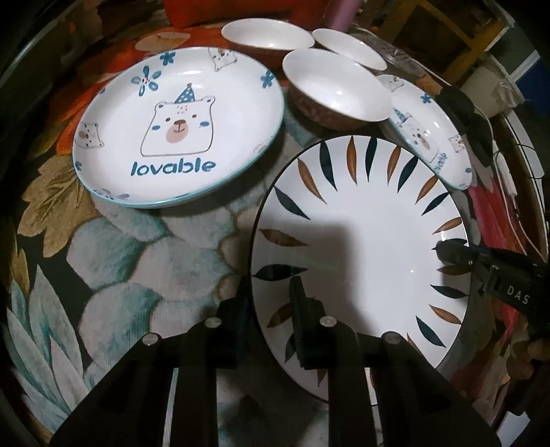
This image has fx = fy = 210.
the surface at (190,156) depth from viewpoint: 151 mm.
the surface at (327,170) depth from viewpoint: 143 mm.
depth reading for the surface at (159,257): 135 mm.
